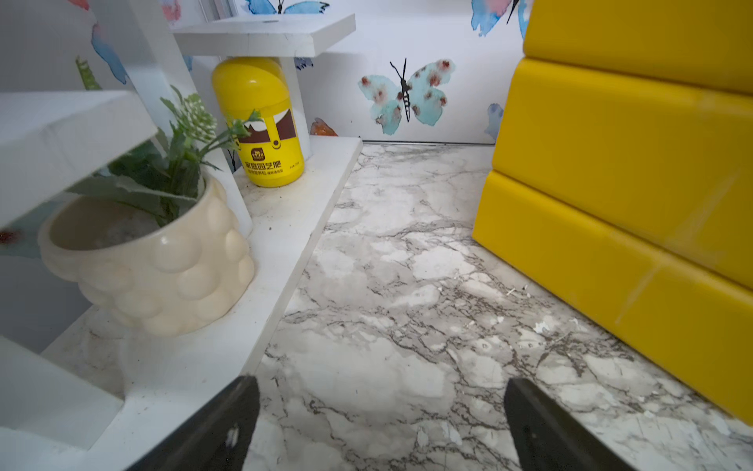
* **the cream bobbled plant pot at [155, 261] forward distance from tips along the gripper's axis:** 71 mm
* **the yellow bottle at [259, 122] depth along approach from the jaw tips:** 239 mm
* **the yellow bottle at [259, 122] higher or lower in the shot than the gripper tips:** higher
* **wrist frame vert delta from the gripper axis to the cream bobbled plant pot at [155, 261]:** up 8 mm
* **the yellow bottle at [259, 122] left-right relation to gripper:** left
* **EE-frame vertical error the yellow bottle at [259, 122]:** up 66 mm
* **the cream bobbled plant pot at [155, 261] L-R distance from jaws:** left 132 mm
